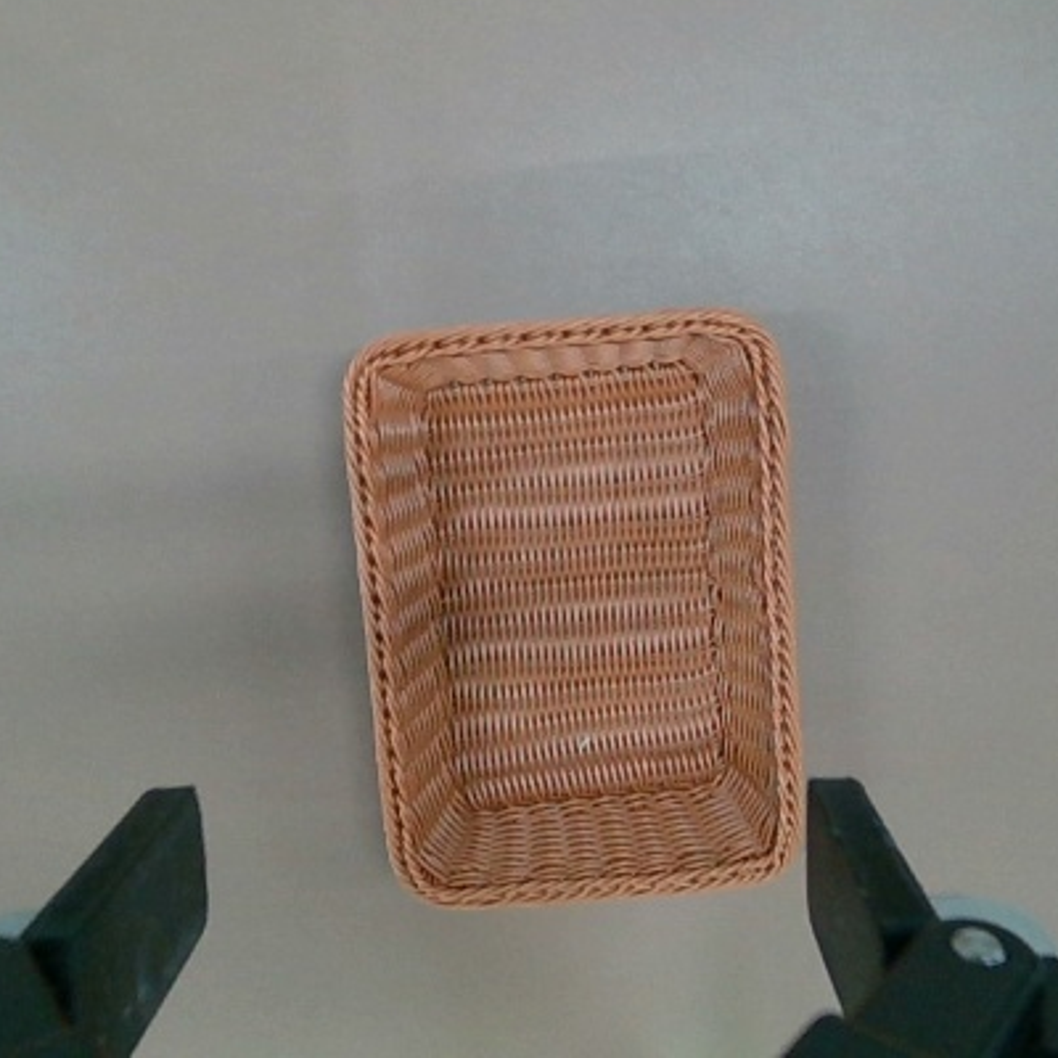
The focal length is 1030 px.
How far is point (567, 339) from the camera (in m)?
0.576
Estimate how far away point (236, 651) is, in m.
0.646
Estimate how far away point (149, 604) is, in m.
0.644
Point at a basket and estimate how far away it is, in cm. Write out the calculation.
Pixel: (572, 482)
Endpoints: (557, 323), (602, 895)
Size in pixels = sqrt((602 - 557)^2 + (895 - 323)^2) = 574 px
Real size ≈ 33.0 cm
Distance = focal length * real size / size in pixels = 1030 * 33.0 / 574 = 59.2 cm
